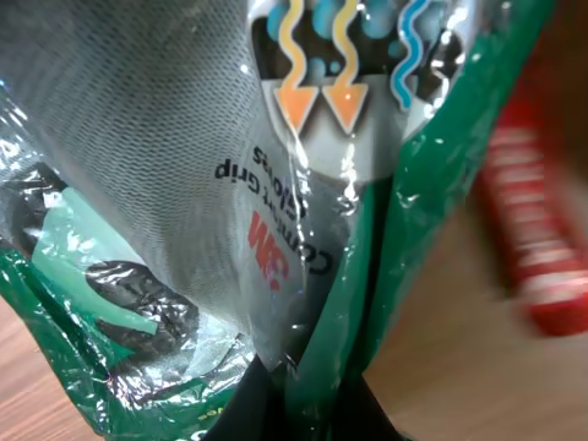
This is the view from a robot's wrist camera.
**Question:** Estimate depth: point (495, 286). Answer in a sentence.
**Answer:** Point (495, 286) lies at roughly 15.3 centimetres from the camera.

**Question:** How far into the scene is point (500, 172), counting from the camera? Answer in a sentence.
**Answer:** The camera sees point (500, 172) at a depth of 14.1 centimetres.

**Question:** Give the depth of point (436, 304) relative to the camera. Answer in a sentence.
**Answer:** Point (436, 304) appears at a camera distance of 15.7 centimetres.

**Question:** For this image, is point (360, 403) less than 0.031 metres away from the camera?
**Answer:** Nope

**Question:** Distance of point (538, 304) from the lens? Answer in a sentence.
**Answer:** The camera is separated from point (538, 304) by 15.3 centimetres.

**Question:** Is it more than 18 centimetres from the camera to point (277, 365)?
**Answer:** Nope

